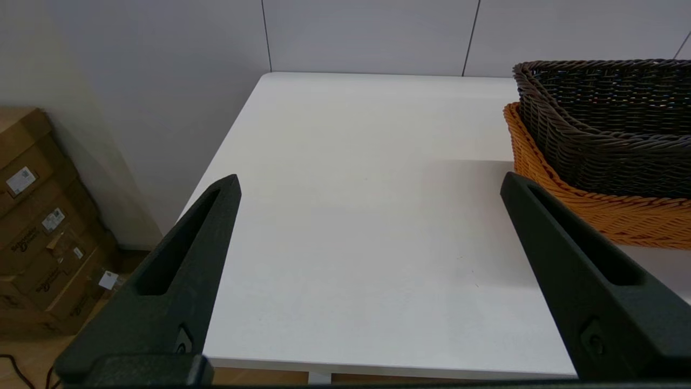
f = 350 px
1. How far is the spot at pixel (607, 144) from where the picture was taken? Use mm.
Looks like 302 millimeters.
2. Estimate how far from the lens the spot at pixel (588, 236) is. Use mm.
Roughly 88 millimeters from the viewpoint.
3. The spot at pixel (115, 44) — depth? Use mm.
Maybe 701 millimeters.
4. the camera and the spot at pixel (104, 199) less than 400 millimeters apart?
no
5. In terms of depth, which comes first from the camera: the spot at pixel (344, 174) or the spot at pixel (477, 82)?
Pretty sure it's the spot at pixel (344, 174).
